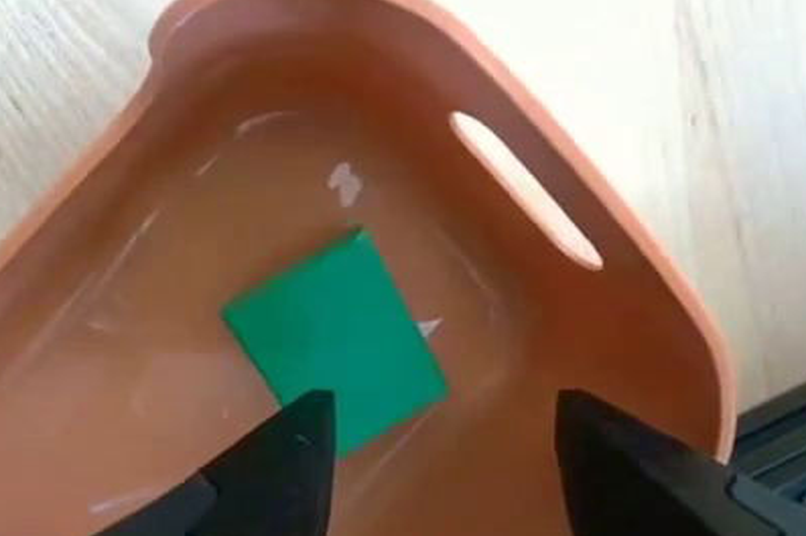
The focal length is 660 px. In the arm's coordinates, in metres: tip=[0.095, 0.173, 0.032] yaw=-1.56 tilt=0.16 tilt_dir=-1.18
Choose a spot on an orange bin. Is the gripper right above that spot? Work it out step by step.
Orange bin: at (76, 386)
Going straight down, the gripper lands at: (411, 339)
Offset right in the picture ~ -0.071 m
Offset up in the picture ~ -0.008 m
Picture right, in the arm's axes = (cos(yaw), sin(yaw)) = (cos(-1.56), sin(-1.56)) = (0.011, -1.000)
Picture up, in the arm's axes = (-sin(yaw), cos(yaw)) = (1.000, 0.011)
Move = offset right * picture right + offset up * picture up = -0.071 * (0.011, -1.000) + (-0.008) * (1.000, 0.011) = (-0.009, 0.071) m
Goal = tip + move = (0.095, 0.173) + (-0.009, 0.071) = (0.086, 0.244) m
Length of the move = sqrt((-0.009)**2 + 0.071**2) = 0.072 m
Lined up (within 0.02 m)? 0.072 >= 0.02, so no
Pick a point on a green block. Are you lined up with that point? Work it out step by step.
Green block: at (323, 325)
Going straight down, the gripper lands at: (411, 339)
Offset right in the picture ~ -0.019 m
Offset up in the picture ~ 0.004 m
Picture right, in the arm's axes = (cos(yaw), sin(yaw)) = (cos(-1.56), sin(-1.56)) = (0.011, -1.000)
Picture up, in the arm's axes = (-sin(yaw), cos(yaw)) = (1.000, 0.011)
Move = offset right * picture right + offset up * picture up = -0.019 * (0.011, -1.000) + 0.004 * (1.000, 0.011) = (0.004, 0.019) m
Goal = tip + move = (0.095, 0.173) + (0.004, 0.019) = (0.099, 0.192) m
Length of the move = sqrt(0.004**2 + 0.019**2) = 0.019 m
Lined up (within 0.02 m)? 0.019 < 0.02, so yes
